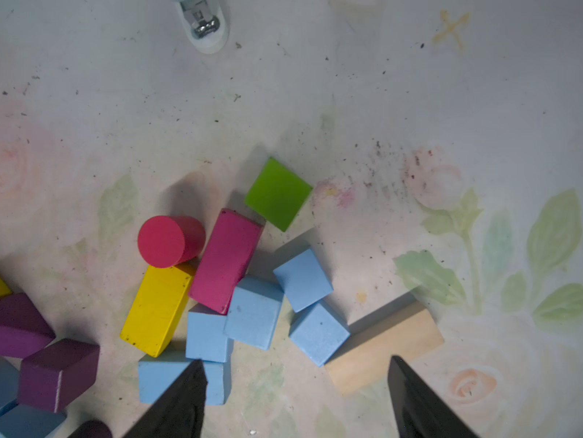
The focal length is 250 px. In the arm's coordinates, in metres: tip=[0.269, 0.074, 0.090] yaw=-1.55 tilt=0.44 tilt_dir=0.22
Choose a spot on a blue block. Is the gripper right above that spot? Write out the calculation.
Blue block: pixel (320, 333)
Where the gripper would land: (302, 307)
Gap right in the image ≈ 0.012 m
Gap up in the image ≈ -0.015 m
Image right, in the arm's axes = (cos(yaw), sin(yaw)) = (cos(-1.55), sin(-1.55)) = (0.021, -1.000)
Image up, in the arm's axes = (-sin(yaw), cos(yaw)) = (1.000, 0.021)
Move = gap right · image right + gap up · image up = 0.012 · (0.021, -1.000) + (-0.015) · (1.000, 0.021) = (-0.015, -0.012) m
Goal = tip + move = (0.269, 0.074) + (-0.015, -0.012) = (0.254, 0.062) m
Length of the move = √((-0.015)² + (-0.012)²) = 0.019 m
Lined up (within 0.02 m)? 0.019 < 0.02, so yes
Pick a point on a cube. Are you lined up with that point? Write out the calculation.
Cube: pixel (301, 276)
Where the gripper would land: (302, 307)
Gap right in the image ≈ -0.002 m
Gap up in the image ≈ 0.020 m
Image right, in the arm's axes = (cos(yaw), sin(yaw)) = (cos(-1.55), sin(-1.55)) = (0.021, -1.000)
Image up, in the arm's axes = (-sin(yaw), cos(yaw)) = (1.000, 0.021)
Move = gap right · image right + gap up · image up = -0.002 · (0.021, -1.000) + 0.020 · (1.000, 0.021) = (0.020, 0.002) m
Goal = tip + move = (0.269, 0.074) + (0.020, 0.002) = (0.289, 0.076) m
Length of the move = √(0.020² + 0.002²) = 0.02010 m
Lined up (within 0.02 m)? 0.02010 ≥ 0.02, so no
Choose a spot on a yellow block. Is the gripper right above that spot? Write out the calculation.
Yellow block: pixel (160, 302)
Where the gripper would land: (302, 307)
Gap right in the image ≈ -0.095 m
Gap up in the image ≈ 0.002 m
Image right, in the arm's axes = (cos(yaw), sin(yaw)) = (cos(-1.55), sin(-1.55)) = (0.021, -1.000)
Image up, in the arm's axes = (-sin(yaw), cos(yaw)) = (1.000, 0.021)
Move = gap right · image right + gap up · image up = -0.095 · (0.021, -1.000) + 0.002 · (1.000, 0.021) = (0.000, 0.095) m
Goal = tip + move = (0.269, 0.074) + (0.000, 0.095) = (0.269, 0.169) m
Length of the move = √(0.000² + 0.095²) = 0.095 m
Lined up (within 0.02 m)? 0.095 ≥ 0.02, so no
